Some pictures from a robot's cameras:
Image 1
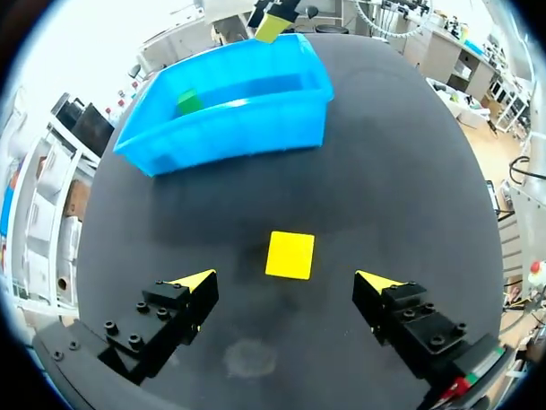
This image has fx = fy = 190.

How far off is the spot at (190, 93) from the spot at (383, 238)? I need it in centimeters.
29.3

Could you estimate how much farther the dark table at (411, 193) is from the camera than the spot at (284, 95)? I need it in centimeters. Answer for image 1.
3.1

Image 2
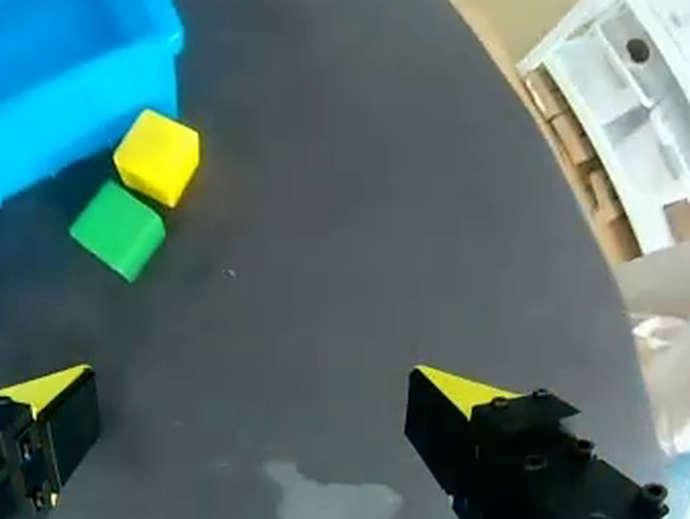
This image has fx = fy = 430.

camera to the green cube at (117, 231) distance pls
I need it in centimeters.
16.4

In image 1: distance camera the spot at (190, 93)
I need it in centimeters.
21.5

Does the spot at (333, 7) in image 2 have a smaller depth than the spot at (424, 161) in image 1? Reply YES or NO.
NO

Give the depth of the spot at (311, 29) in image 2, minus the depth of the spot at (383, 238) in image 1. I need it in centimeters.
9.3

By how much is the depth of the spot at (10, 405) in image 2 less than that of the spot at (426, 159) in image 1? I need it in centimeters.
10.4

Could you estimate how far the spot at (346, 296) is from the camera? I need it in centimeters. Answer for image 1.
13.3

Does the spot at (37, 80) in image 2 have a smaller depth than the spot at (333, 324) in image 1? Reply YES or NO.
NO

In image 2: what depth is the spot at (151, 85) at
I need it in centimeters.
16.1

